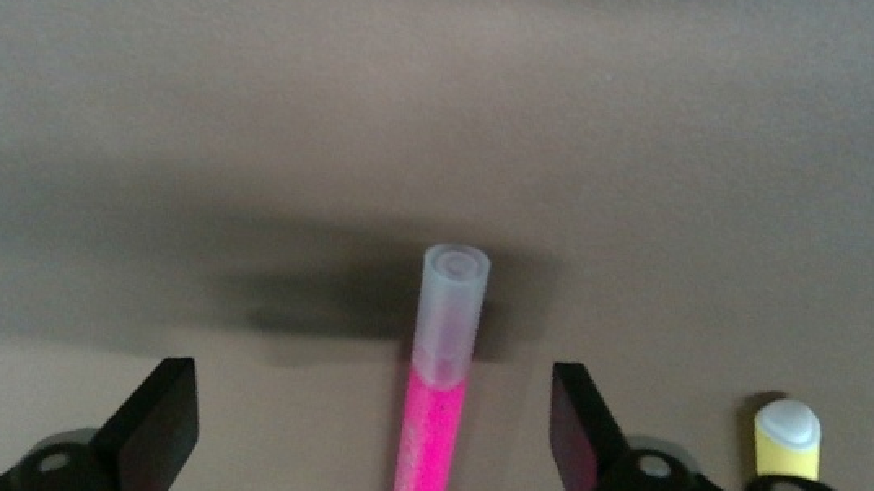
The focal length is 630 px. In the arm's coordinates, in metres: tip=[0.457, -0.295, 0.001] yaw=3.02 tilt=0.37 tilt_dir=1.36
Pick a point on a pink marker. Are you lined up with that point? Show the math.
Pink marker: pixel (433, 428)
Spot straight below the gripper: (376, 376)
Gap right in the image: about 0.015 m
Gap up in the image: about -0.010 m
Image right, in the arm's axes = (cos(yaw), sin(yaw)) = (cos(3.02), sin(3.02)) = (-0.993, 0.121)
Image up, in the arm's axes = (-sin(yaw), cos(yaw)) = (-0.121, -0.993)
Move = gap right * image right + gap up * image up = 0.015 * (-0.993, 0.121) + (-0.010) * (-0.121, -0.993) = (-0.014, 0.012) m
New position = tip + move = (0.457, -0.295) + (-0.014, 0.012) = (0.443, -0.283) m
Distance to move = sqrt((-0.014)^2 + 0.012^2) = 0.018 m
Lined up (within 0.02 m)? 0.018 < 0.02, so yes
